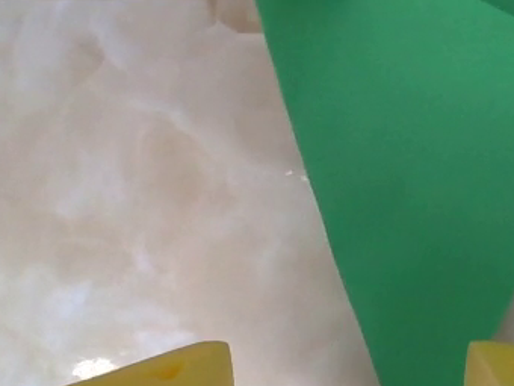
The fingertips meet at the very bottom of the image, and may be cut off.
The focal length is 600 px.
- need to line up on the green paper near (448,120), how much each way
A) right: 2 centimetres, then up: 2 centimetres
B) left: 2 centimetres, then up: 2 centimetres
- A) right: 2 centimetres, then up: 2 centimetres
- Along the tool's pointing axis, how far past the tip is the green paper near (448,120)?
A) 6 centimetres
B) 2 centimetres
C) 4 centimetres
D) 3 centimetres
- A) 6 centimetres
